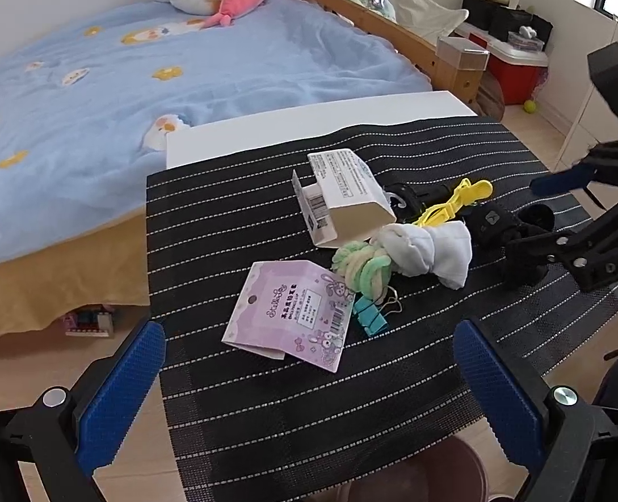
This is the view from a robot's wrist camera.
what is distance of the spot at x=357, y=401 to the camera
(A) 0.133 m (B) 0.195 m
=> B
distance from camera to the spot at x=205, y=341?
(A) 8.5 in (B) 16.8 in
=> A
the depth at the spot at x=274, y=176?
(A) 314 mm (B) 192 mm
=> A
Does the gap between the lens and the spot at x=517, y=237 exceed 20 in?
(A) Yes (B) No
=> B
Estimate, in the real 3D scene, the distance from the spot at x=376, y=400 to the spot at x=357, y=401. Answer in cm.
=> 1.1 cm
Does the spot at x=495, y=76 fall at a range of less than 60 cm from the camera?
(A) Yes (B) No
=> B
